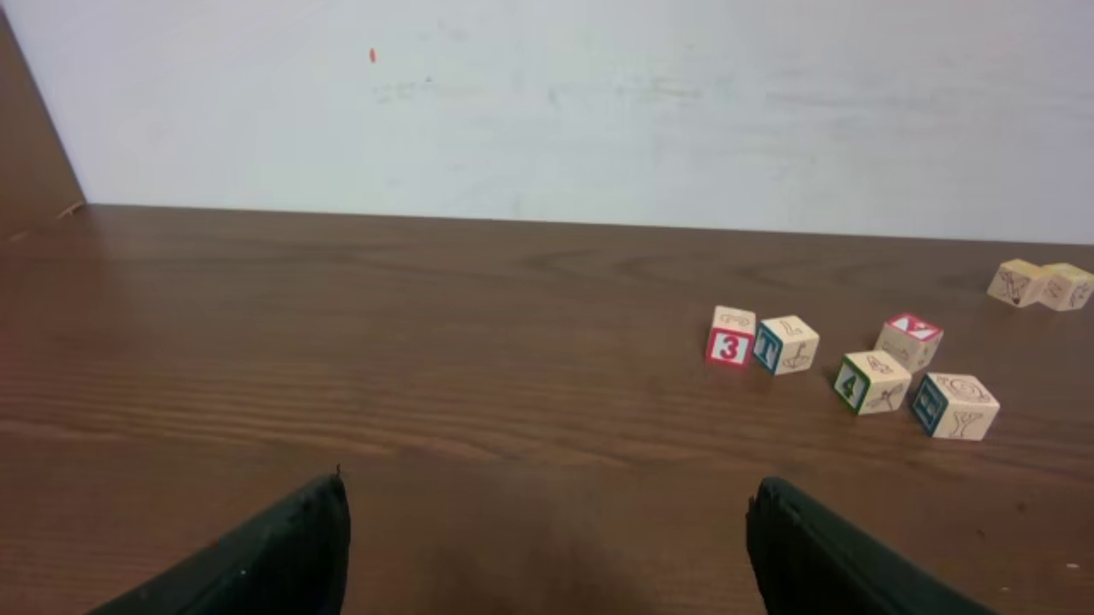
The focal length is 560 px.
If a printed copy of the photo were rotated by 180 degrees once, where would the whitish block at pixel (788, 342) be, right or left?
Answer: left
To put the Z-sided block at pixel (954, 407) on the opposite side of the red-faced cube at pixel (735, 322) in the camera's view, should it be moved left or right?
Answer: left
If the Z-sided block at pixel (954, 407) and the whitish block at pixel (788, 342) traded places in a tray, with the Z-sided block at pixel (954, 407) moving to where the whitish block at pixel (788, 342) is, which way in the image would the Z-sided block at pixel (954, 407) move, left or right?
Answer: left
